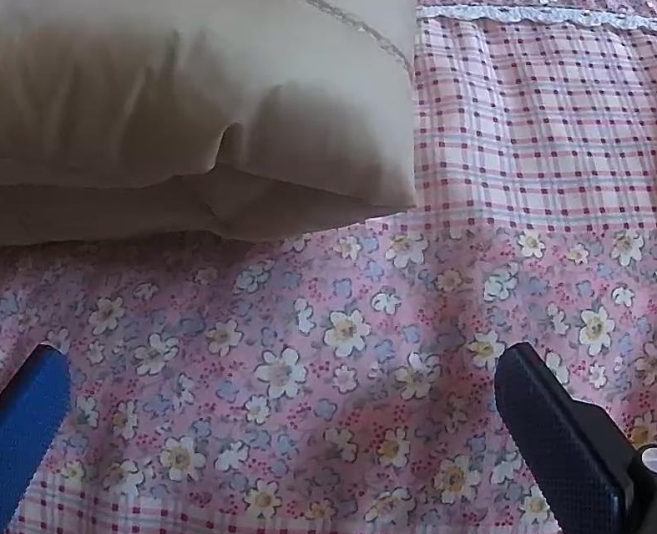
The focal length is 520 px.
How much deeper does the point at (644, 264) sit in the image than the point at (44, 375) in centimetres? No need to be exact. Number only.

4

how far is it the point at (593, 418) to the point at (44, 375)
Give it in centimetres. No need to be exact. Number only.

11

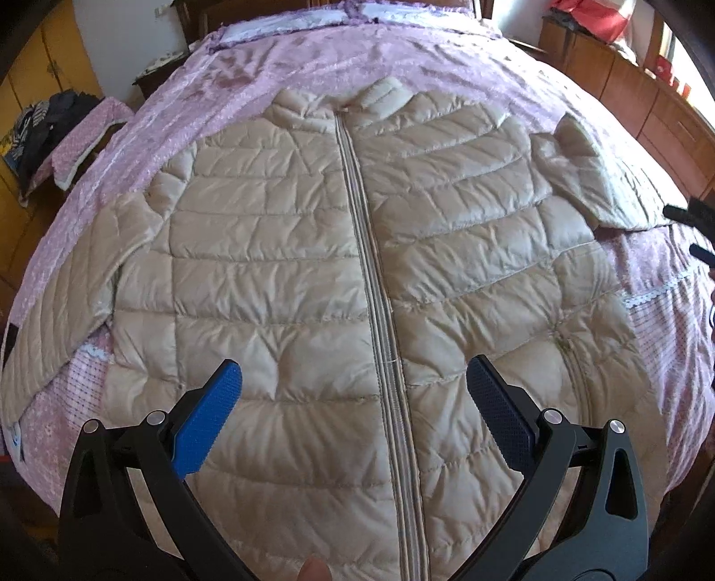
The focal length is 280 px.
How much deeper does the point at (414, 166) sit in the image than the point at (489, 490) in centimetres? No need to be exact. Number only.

11

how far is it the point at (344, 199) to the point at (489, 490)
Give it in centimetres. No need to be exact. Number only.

22

